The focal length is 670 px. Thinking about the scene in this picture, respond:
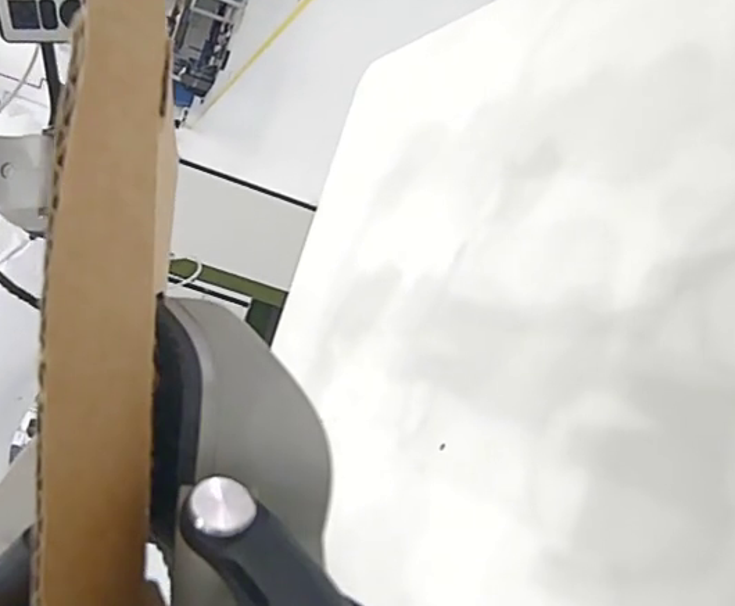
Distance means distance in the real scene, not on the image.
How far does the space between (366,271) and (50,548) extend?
53.3 centimetres

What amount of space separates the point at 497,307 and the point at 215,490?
0.35 m

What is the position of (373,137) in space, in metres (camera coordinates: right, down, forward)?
(0.005, -0.161, 0.668)

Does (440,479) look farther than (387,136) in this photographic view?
No

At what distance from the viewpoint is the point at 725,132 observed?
0.32m

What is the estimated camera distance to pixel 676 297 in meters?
0.31

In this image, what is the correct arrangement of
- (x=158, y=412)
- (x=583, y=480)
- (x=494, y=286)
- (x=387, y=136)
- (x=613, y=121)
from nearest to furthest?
(x=158, y=412) → (x=583, y=480) → (x=613, y=121) → (x=494, y=286) → (x=387, y=136)

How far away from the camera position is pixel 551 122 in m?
0.43

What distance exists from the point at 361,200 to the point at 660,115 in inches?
13.08

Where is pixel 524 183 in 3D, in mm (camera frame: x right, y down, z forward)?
(91, -72, 434)

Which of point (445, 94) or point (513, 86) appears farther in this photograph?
point (445, 94)

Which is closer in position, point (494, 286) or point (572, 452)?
point (572, 452)

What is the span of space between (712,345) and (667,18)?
0.17 metres

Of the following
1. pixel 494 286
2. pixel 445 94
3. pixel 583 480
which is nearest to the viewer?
pixel 583 480

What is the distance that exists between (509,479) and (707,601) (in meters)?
0.12

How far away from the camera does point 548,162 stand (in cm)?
42.0

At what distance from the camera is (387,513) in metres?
0.46

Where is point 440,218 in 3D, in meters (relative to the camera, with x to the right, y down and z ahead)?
(0.050, -0.062, 0.511)

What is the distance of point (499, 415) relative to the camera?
1.275 ft

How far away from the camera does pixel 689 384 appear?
11.56 inches

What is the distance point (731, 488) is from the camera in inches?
10.40

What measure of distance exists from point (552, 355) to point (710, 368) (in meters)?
0.09

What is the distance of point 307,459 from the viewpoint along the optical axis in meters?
0.10
